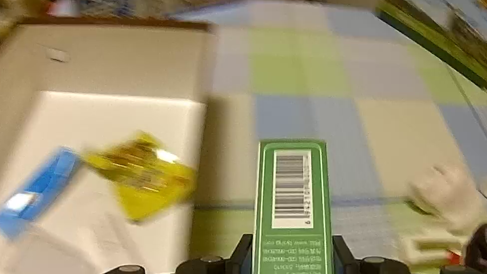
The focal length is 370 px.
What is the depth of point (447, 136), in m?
0.505
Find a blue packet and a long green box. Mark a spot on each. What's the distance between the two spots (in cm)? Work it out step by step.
Blue packet: pixel (37, 192), depth ≈ 30.3 cm
Long green box: pixel (293, 235), depth ≈ 12.7 cm
Offset across the image ≈ 25.6 cm
Depth offset = 30.3 − 12.7 = 17.6 cm
Distance = √(offset across the image² + depth offset²) = √(25.6² + 17.6²) = 31.1 cm
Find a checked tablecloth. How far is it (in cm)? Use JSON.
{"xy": [352, 115], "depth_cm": 49.2}
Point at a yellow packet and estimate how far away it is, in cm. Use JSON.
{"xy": [144, 176], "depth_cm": 34.5}
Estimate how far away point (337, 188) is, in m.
0.404
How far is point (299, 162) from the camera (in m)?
0.146
